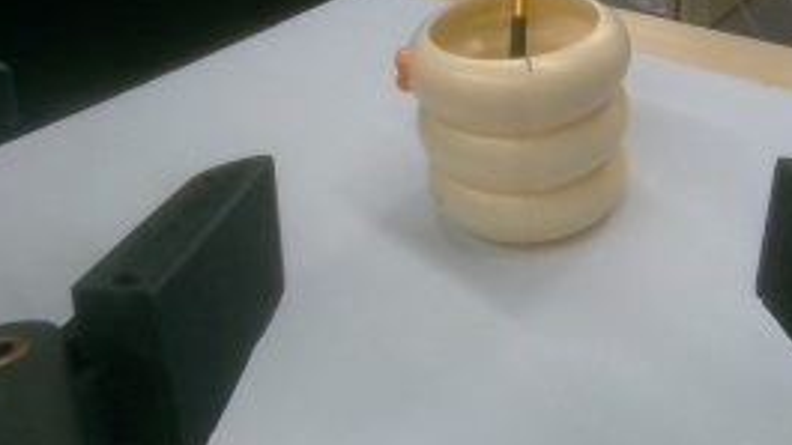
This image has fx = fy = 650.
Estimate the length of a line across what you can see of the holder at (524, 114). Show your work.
Real size ~ 9.7 cm
Edges: (419, 131), (626, 104)
Apparent size = sqrt((626 - 419)**2 + (131 - 104)**2) = 209 px
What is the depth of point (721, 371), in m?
0.252
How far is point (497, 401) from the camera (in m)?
0.254
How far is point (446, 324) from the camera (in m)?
0.288
